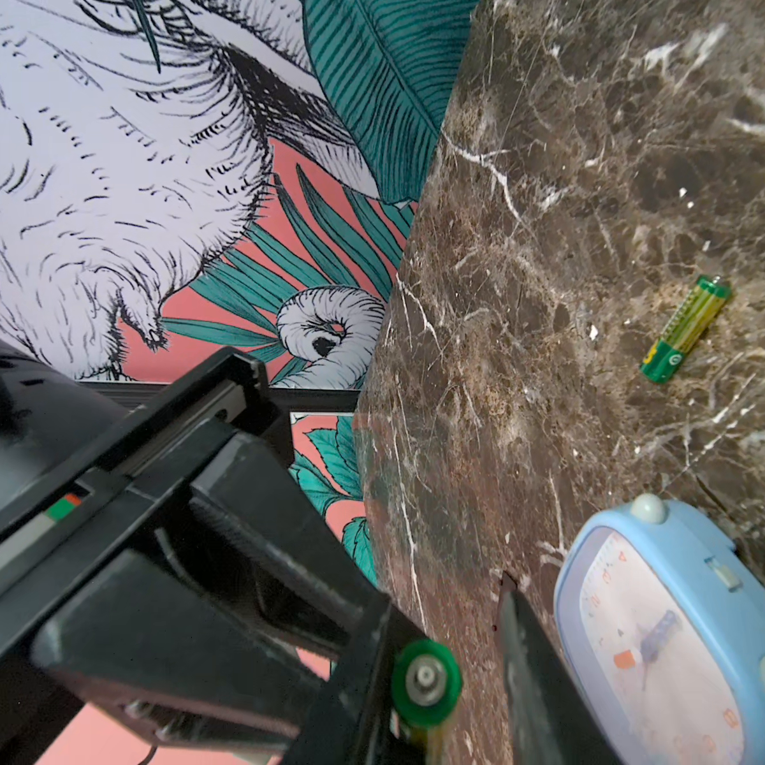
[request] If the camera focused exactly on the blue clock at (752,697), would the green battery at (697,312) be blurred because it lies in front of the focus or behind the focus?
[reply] behind the focus
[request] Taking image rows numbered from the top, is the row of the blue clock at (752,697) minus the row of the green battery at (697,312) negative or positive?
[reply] positive
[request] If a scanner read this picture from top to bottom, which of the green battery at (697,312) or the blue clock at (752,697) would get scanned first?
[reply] the green battery
